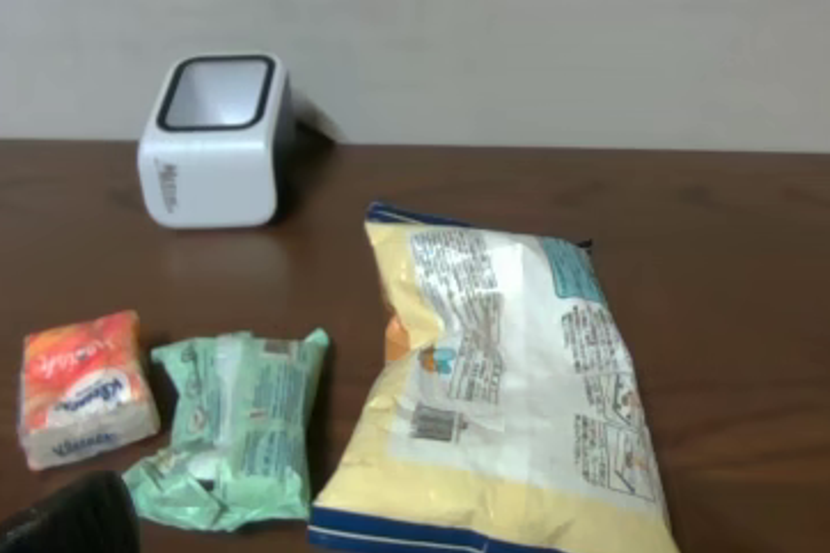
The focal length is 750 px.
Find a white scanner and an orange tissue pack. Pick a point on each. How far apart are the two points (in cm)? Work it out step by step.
White scanner: at (214, 138), depth ≈ 47.7 cm
Orange tissue pack: at (83, 391), depth ≈ 32.1 cm
Difference in the image plane ≈ 13.4 cm
Depth difference = 47.7 − 32.1 = 15.6 cm
Straight-line distance = √(difference in the image plane² + depth difference²) = √(13.4² + 15.6²) = 20.6 cm
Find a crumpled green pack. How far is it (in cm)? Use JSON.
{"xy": [232, 427], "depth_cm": 29.7}
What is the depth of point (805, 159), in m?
0.58
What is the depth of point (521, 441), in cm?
26.1
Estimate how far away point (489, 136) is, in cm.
61.6
